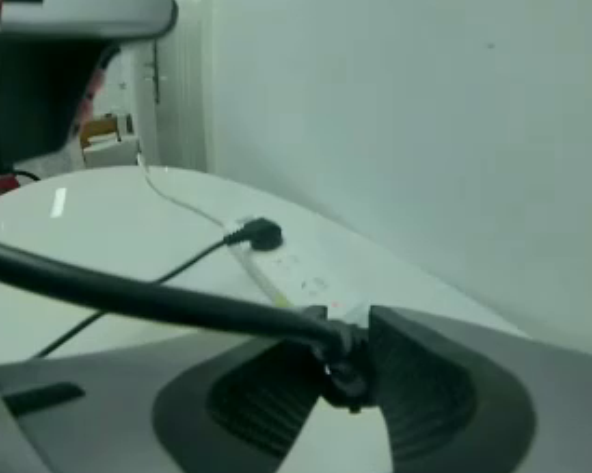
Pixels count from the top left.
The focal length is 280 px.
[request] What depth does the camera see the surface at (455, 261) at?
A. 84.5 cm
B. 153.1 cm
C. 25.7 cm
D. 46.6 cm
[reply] C
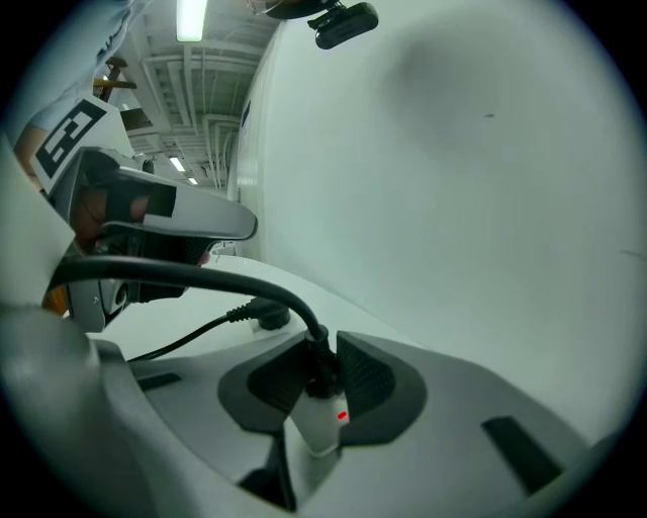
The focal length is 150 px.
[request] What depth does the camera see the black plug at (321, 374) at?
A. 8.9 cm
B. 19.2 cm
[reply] A
